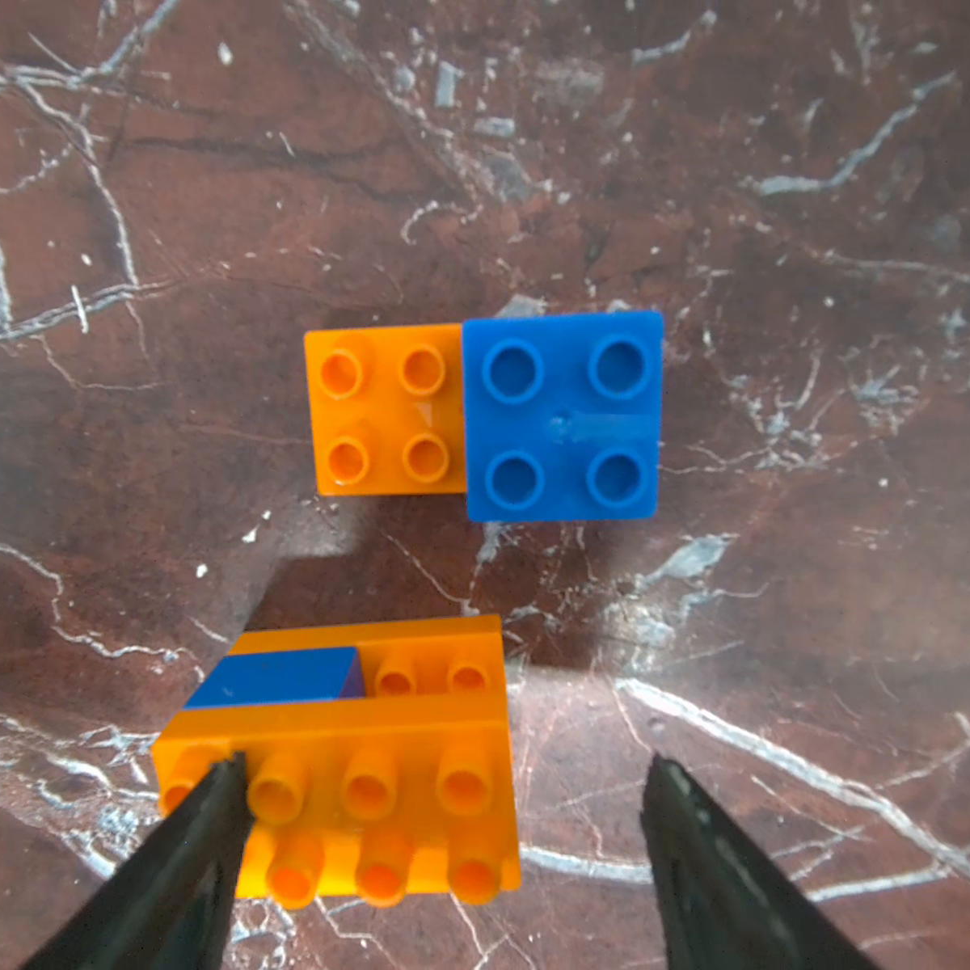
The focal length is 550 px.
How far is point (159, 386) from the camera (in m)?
0.123
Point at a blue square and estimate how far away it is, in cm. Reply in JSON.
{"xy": [561, 389], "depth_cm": 8.8}
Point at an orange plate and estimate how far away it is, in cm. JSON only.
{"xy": [383, 793], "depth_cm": 9.4}
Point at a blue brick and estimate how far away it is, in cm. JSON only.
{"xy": [297, 675], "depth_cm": 11.2}
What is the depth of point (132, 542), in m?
0.132
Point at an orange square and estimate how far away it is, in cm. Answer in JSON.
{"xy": [388, 432], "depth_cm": 11.0}
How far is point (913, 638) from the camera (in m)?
0.123
